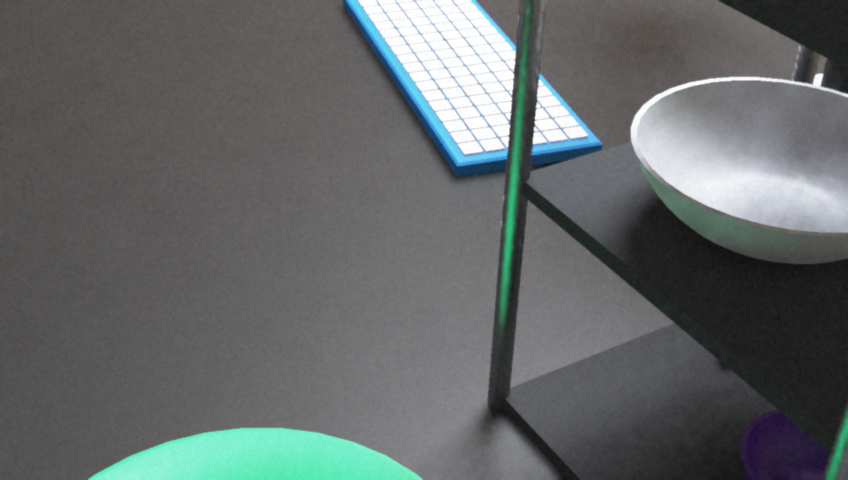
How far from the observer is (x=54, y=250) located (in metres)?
0.86

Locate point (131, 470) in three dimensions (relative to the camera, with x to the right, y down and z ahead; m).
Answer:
(-0.164, 0.130, 0.660)

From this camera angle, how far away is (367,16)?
1.18 meters

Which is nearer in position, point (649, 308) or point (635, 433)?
point (635, 433)

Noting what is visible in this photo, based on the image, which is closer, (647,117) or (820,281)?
(820,281)

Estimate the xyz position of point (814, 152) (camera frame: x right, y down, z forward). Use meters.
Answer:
(0.214, -0.048, 0.644)

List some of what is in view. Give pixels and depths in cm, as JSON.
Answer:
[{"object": "bowl", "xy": [752, 165], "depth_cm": 64.8}]

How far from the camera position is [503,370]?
2.353ft

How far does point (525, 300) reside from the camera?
0.83m

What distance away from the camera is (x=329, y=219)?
0.91m

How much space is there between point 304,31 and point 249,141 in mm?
223

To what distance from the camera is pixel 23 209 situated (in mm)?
906

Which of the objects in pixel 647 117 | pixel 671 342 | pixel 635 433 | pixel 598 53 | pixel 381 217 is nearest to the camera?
pixel 647 117

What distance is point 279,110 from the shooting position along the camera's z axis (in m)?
1.05

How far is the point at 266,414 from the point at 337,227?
209 mm

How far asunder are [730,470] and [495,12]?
0.67 metres

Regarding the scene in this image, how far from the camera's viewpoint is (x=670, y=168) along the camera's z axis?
625 millimetres

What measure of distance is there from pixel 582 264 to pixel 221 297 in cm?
26.4
